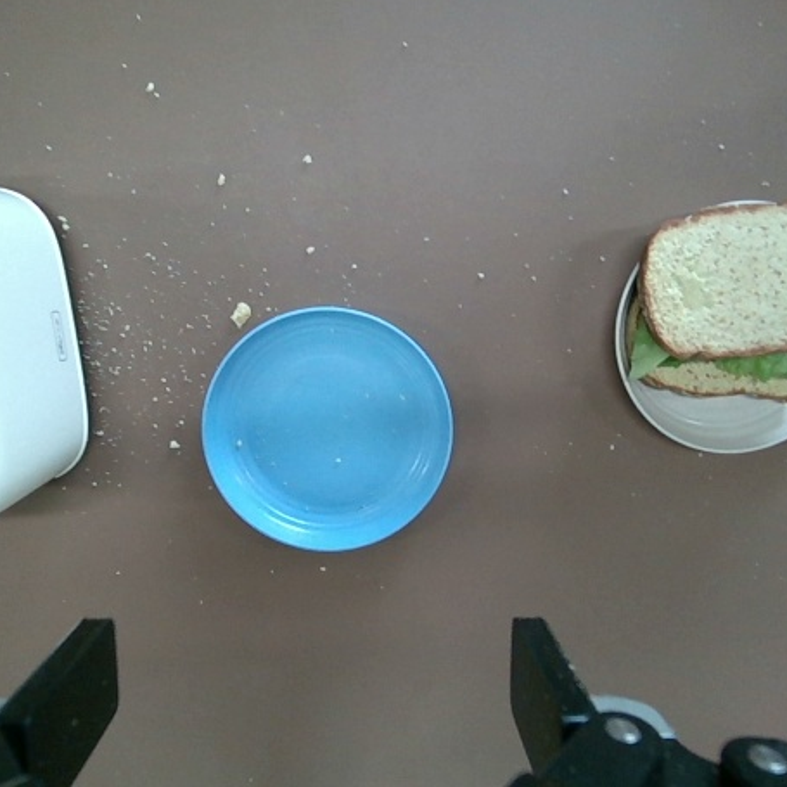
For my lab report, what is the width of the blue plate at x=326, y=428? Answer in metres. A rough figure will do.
0.20

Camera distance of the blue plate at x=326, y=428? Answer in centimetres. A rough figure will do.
55

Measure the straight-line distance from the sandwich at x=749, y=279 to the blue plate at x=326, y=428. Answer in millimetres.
334

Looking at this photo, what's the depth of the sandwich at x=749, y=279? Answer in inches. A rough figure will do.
19

